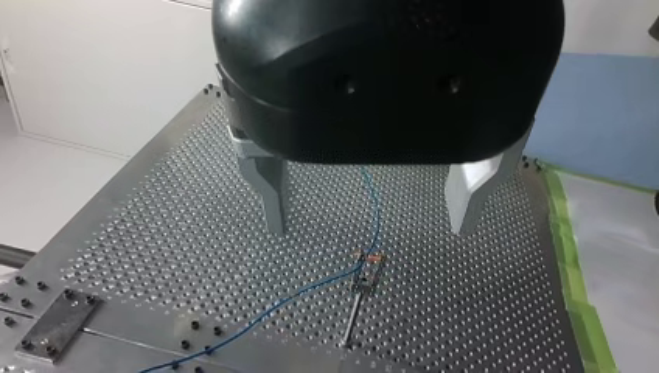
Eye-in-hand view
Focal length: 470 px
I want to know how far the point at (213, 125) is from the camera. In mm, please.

About 1013 mm

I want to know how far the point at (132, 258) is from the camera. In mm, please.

About 689 mm

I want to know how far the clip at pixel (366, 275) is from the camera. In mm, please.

About 586 mm

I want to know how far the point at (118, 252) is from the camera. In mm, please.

About 695 mm

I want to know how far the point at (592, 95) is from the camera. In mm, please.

About 1290 mm

